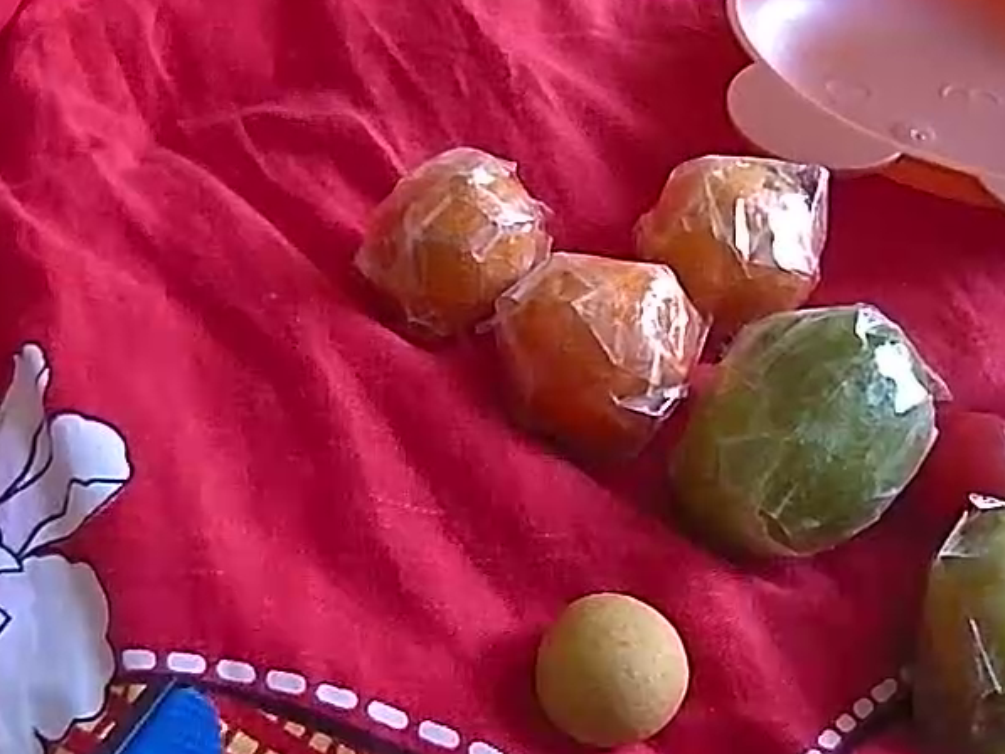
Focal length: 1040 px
Q1. Looking at a see-through print of this image from the printed side, is the round tan fruit at pixel (611, 665) to the right or left of the red tomato at pixel (982, 456)?
A1. left

Q2. To widen the gap between the red tomato at pixel (982, 456) and the round tan fruit at pixel (611, 665) by moving only the red tomato at pixel (982, 456), should it be shoved right or left in the image?
A2. right

Q3. When a scanner sweeps this picture from top to bottom, does it reach the round tan fruit at pixel (611, 665) later than the red tomato at pixel (982, 456)?
A3. yes

